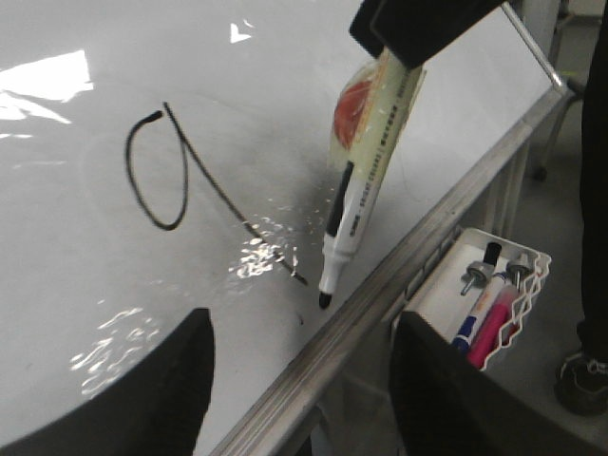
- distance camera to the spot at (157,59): 0.25 metres.
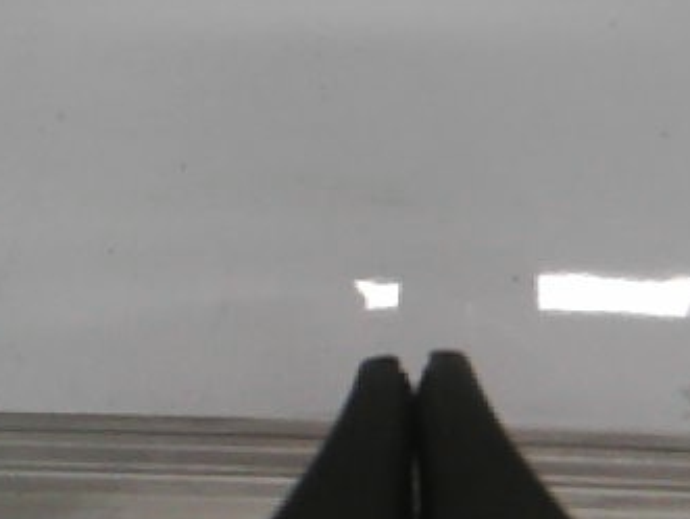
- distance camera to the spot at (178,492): 0.17 metres.
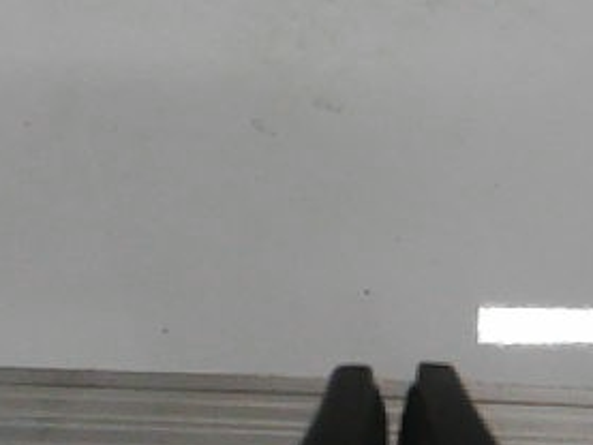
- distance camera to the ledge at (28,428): 0.17 metres.
